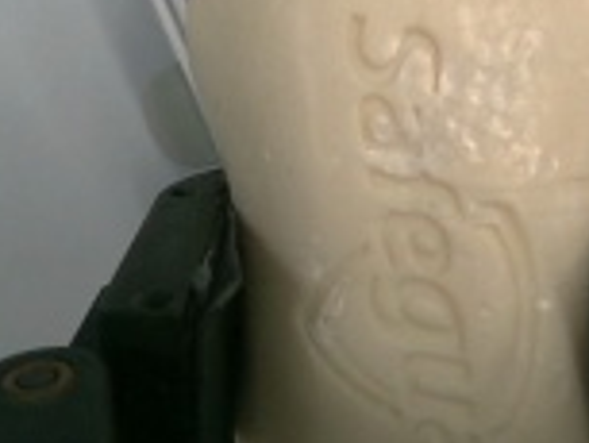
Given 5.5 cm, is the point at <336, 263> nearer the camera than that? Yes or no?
no

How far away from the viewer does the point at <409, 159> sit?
7.9 cm

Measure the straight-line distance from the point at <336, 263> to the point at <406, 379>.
1.3 cm

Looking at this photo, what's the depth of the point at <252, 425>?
8.8 cm

